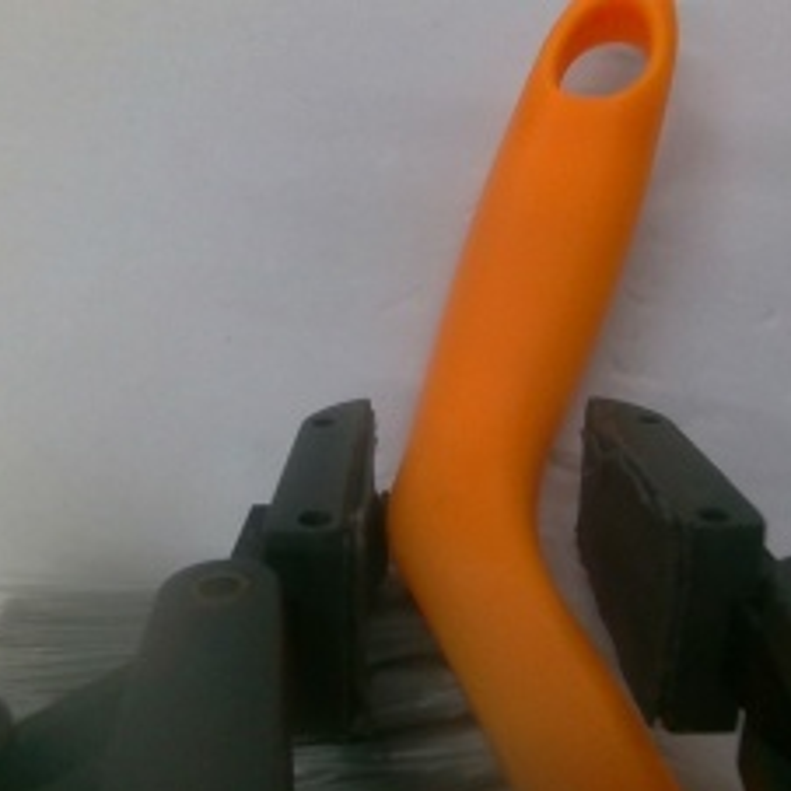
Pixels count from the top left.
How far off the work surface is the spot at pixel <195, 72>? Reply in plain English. Relative to the work surface, the height of the spot at pixel <195, 72> is 0.0 cm.
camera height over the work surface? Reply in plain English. The lens's height over the work surface is 11.0 cm.
